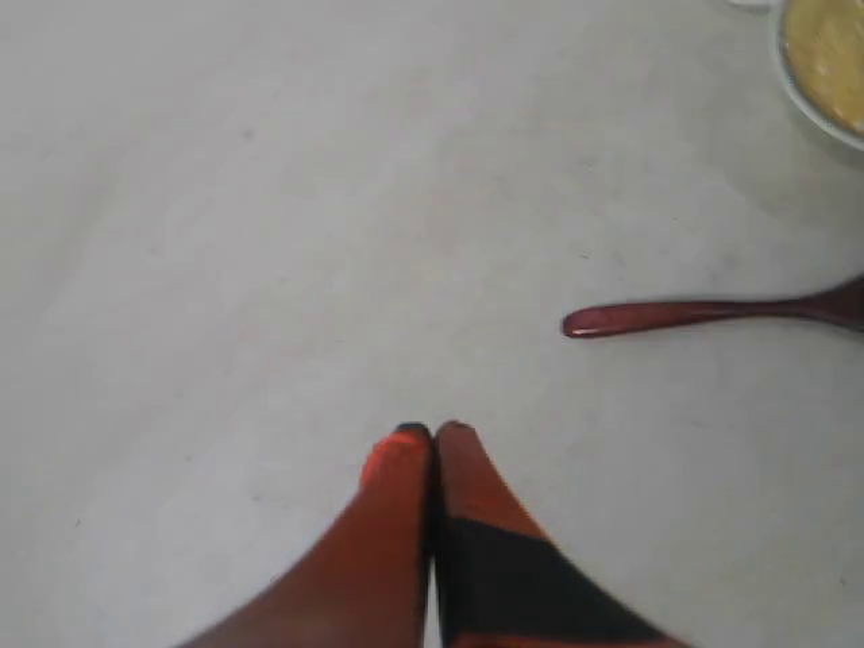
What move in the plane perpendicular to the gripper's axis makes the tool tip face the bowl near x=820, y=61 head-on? 17.1 centimeters to the right; 6.4 centimeters up
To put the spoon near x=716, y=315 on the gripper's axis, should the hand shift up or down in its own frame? Down
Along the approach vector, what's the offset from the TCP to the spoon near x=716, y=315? Around 19.0 centimeters
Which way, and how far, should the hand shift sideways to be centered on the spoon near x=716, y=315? 13.3 centimeters to the right
